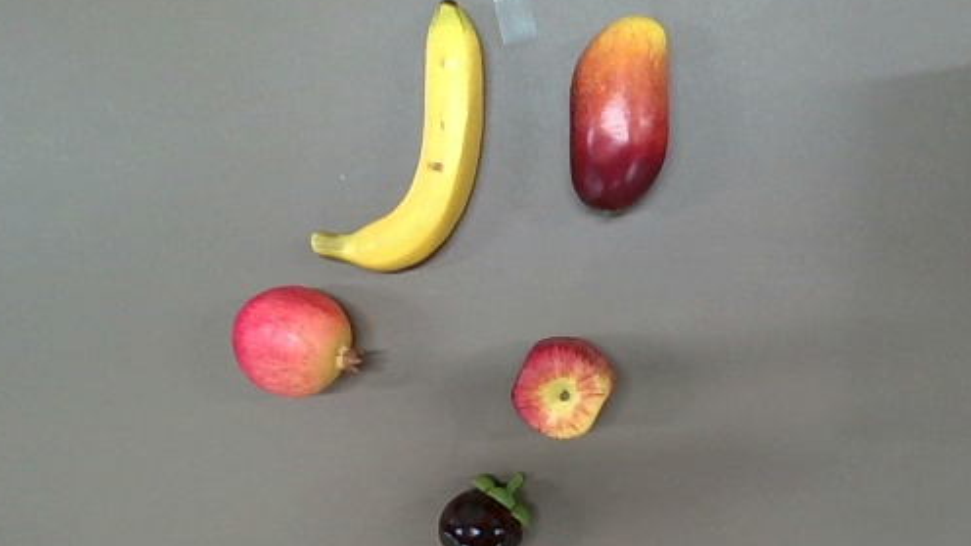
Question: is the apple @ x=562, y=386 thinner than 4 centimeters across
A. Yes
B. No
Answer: B. No

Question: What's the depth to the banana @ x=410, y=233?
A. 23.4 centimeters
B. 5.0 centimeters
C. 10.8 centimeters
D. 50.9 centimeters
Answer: D. 50.9 centimeters

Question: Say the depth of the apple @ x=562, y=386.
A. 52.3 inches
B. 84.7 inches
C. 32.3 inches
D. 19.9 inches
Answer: D. 19.9 inches

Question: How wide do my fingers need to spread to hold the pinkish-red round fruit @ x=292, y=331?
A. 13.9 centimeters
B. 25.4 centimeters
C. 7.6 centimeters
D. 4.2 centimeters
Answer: C. 7.6 centimeters

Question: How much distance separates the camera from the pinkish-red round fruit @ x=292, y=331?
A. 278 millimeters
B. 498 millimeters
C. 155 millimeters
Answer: B. 498 millimeters

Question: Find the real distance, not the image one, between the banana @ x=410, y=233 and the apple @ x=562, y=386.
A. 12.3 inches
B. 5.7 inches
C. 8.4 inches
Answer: B. 5.7 inches

